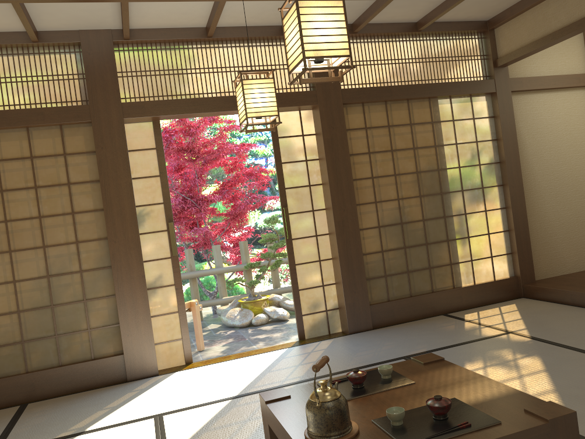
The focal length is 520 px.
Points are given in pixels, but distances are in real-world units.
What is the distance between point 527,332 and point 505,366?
891mm

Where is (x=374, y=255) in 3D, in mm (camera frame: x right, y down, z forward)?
(822, 356, 5173)

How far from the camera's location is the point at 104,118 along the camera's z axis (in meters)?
4.38

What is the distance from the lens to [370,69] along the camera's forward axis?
5.21 meters

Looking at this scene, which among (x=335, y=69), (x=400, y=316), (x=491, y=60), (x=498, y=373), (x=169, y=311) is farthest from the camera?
(x=491, y=60)

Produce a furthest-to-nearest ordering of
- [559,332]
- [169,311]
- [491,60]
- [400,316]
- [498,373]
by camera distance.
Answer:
[491,60] > [400,316] > [169,311] > [559,332] > [498,373]

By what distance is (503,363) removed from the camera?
141 inches

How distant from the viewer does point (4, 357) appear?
13.8 ft

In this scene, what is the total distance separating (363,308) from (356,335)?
28 cm

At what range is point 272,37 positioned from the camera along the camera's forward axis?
15.9 feet

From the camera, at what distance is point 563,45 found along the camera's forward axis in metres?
5.90

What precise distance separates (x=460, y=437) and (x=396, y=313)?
10.9 feet

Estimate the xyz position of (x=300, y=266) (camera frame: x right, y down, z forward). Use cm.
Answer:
(7, 46, 506)

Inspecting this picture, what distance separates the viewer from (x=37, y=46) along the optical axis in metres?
4.33

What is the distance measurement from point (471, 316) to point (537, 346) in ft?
3.84

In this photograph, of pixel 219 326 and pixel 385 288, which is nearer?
pixel 385 288

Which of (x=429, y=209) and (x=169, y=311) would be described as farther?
(x=429, y=209)

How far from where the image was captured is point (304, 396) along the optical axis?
251 cm

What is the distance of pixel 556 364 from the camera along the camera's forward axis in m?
3.44

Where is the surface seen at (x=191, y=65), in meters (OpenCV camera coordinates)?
(-0.92, -1.40, 4.70)

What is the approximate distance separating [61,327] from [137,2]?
2677 mm

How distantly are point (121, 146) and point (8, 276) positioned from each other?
1397mm
